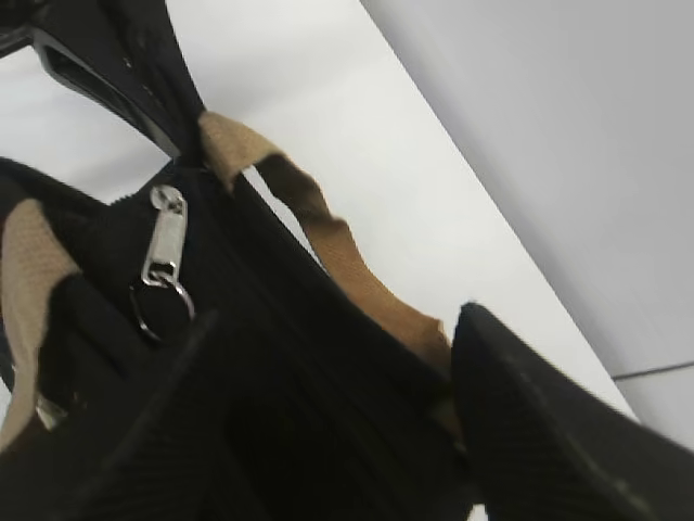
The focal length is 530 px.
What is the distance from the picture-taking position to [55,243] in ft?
0.527

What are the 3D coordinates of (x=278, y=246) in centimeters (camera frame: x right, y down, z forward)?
(-2.4, 0.2, 18.0)

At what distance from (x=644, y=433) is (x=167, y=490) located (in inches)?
2.73

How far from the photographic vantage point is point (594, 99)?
38.5cm

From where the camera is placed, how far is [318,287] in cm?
17.6

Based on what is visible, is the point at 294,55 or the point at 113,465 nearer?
the point at 113,465

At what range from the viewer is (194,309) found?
0.522ft

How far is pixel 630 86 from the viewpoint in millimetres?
362

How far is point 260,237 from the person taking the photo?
18.0 centimetres

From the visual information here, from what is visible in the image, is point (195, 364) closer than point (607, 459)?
No

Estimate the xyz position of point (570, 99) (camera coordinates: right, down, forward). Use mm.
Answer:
(165, -106, 400)

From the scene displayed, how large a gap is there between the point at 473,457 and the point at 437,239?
0.986 feet

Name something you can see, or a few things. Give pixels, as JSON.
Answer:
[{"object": "back handle", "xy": [348, 262]}]

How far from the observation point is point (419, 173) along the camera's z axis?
0.421 meters

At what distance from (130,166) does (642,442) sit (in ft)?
1.200

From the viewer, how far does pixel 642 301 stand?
1.285ft

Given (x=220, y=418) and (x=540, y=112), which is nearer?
(x=220, y=418)

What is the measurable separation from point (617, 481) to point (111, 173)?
14.59 inches
